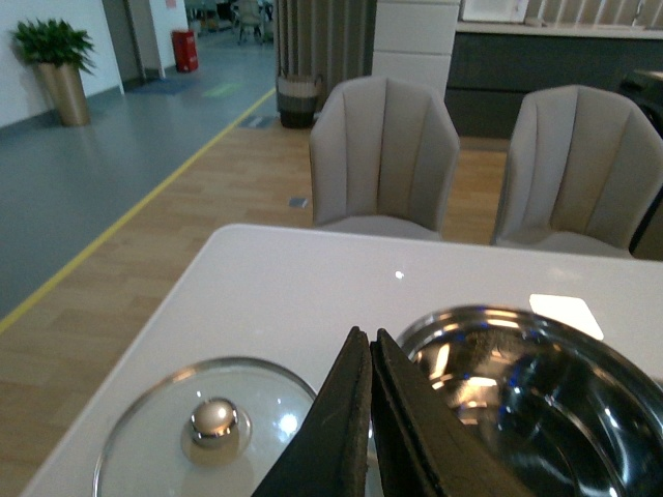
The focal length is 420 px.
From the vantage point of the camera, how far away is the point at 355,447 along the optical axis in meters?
0.06

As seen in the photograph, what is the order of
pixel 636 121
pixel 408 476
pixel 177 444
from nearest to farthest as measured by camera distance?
pixel 408 476 → pixel 177 444 → pixel 636 121

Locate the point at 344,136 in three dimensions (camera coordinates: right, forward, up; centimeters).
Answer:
(4.5, 138.1, 39.5)

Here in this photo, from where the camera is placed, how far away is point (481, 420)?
42.3 cm

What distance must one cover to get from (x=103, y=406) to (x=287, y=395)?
0.721 feet

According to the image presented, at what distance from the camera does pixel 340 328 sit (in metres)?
0.61

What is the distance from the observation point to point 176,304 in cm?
64.6

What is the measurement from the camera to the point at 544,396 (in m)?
0.41

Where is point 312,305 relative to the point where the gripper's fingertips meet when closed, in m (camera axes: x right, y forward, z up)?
(-0.038, 0.550, -0.060)

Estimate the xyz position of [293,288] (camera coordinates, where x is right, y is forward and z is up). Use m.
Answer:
(-0.062, 0.689, -0.056)

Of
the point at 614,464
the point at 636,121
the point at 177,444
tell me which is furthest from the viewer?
the point at 636,121

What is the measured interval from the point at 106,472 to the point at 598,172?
59.30 inches

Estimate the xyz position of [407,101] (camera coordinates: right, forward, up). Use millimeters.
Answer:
(249, 1339, 495)

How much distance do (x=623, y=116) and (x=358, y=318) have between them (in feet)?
3.92

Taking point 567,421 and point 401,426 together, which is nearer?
point 401,426

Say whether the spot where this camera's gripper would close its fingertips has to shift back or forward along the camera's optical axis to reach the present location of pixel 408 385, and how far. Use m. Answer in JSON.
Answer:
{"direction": "back", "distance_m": 0.024}

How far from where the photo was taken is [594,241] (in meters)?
1.39

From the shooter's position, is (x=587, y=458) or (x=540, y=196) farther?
(x=540, y=196)

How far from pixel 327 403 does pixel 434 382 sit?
378mm

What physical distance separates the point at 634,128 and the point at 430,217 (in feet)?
2.16

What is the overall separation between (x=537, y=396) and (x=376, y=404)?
399 millimetres

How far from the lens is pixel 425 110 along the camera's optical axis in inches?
52.17

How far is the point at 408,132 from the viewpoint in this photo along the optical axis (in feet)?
4.48

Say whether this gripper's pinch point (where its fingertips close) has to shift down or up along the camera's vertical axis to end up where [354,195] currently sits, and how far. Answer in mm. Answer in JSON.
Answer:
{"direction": "up", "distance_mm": 234}

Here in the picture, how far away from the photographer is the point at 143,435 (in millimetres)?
455

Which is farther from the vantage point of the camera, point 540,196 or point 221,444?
point 540,196

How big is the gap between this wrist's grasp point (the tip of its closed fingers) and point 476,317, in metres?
0.35
